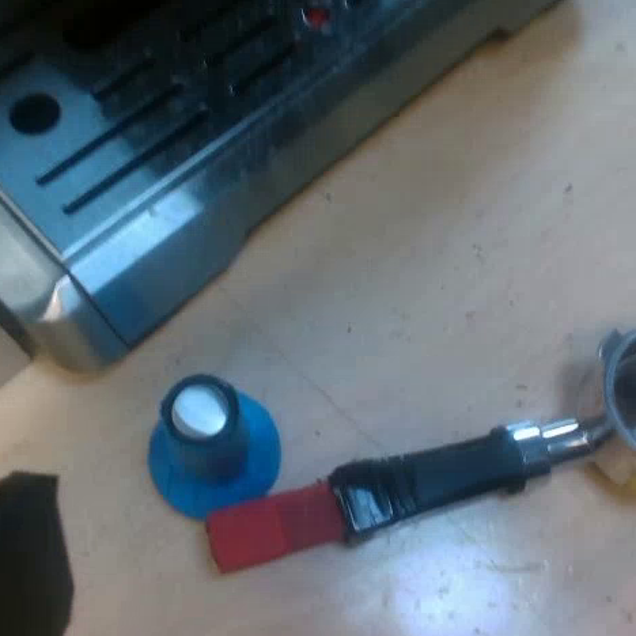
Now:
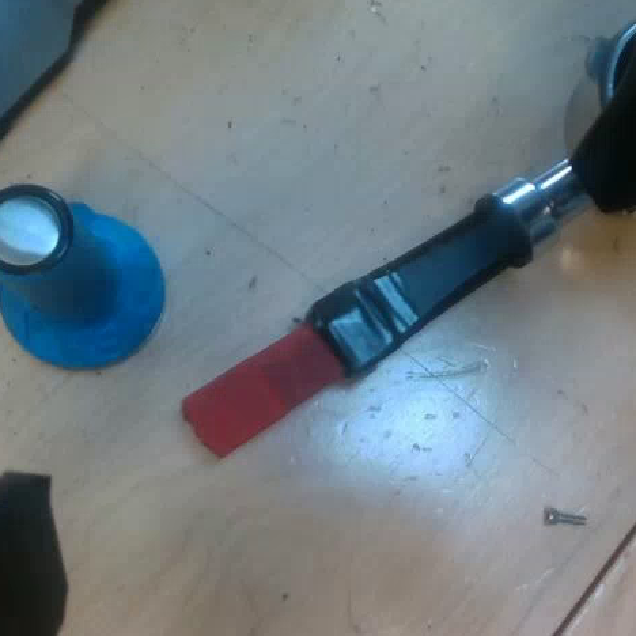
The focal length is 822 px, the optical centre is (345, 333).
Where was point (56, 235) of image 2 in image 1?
[223, 421]
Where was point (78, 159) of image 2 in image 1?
[224, 344]
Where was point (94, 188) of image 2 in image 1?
[234, 368]
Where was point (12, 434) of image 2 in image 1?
[138, 567]
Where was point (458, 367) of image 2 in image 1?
[518, 563]
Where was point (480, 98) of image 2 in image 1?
[556, 333]
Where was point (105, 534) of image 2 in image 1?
out of view
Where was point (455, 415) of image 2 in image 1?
[514, 604]
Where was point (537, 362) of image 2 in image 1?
[589, 566]
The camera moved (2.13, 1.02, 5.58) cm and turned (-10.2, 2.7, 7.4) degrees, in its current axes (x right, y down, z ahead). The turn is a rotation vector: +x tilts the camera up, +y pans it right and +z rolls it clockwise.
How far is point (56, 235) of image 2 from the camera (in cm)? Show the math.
In image 1: (223, 421)
Lens distortion: small
Corrected for the turn = (223, 421) rotated by (10.2, -2.7, -7.4) degrees = (187, 292)
Disparity in x = 187 − 56 = 131 px
Pixels from centre = 187 − 345 = -158 px
Depth = (focal length × move right − pixels from centre × move ahead) / disparity = (822 × 2.13 − (-158) × 5.58) / 131 = (1750.86 − (-881.64)) / 131 = 2632.5 / 131 = 20.1 cm
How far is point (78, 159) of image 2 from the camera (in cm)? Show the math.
In image 1: (224, 344)
Lens distortion: small
Corrected for the turn = (224, 344) rotated by (10.2, -2.7, -7.4) degrees = (175, 215)
Disparity in x = 175 − 78 = 97 px
Pixels from centre = 175 − 345 = -170 px
Depth = (focal length × move right − pixels from centre × move ahead) / disparity = (822 × 2.13 − (-170) × 5.58) / 97 = (1750.86 − (-948.6)) / 97 = 2699.46 / 97 = 27.8 cm
